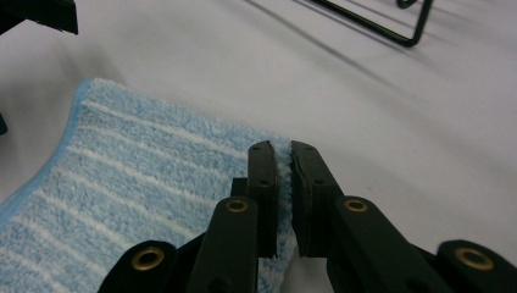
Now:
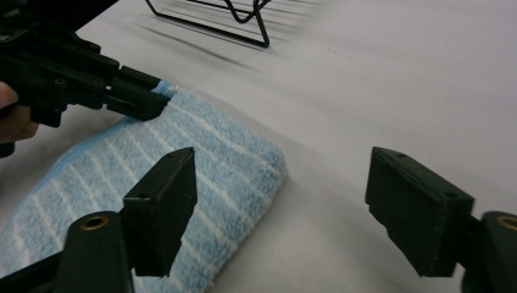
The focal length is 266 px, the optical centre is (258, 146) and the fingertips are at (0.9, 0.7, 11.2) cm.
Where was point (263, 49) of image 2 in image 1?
[404, 49]
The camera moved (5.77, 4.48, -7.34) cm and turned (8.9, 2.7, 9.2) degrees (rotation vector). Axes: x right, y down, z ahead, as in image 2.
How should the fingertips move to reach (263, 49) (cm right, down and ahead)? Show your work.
In image 1: (404, 49)
Lens distortion: small
Without the rotation = (404, 49) rotated by (-8.9, -2.7, -9.2) degrees = (369, 76)
Shift in x = 369 - 263 = 106 px
Pixels from centre = 369 - 258 = 111 px
Depth = (focal length × move right - pixels from centre × move ahead) / shift = (266 × 5.77 - 111 × (-7.34)) / 106 = (1534.82 - (-814.74)) / 106 = 2349.56 / 106 = 22.2 cm
Right of the camera = (x - centre x) × depth / focal length = (263 - 258) × 22.2 / 266 = 0.4 cm
Down from the camera = (y - centre y) × depth / focal length = (49 - 146) × 22.2 / 266 = -8.1 cm
Offset = (right, down, depth) - fingertips = (0.4, -8.1, 22.2) - (0.9, 0.7, 11.2) = (-0.5, -8.8, 11.0) cm
Between the fingers? no
